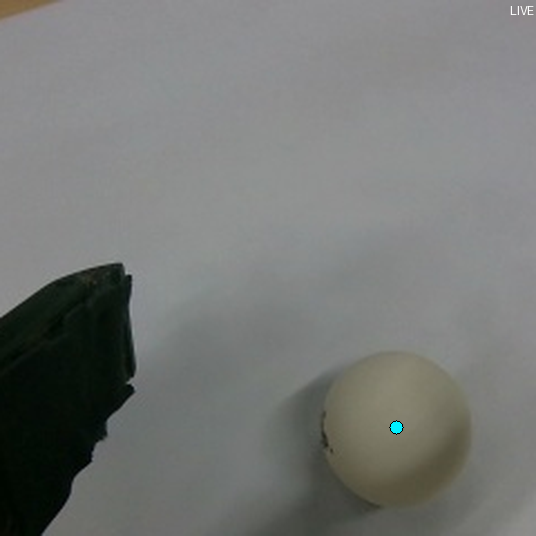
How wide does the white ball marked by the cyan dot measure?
38 millimeters or so.
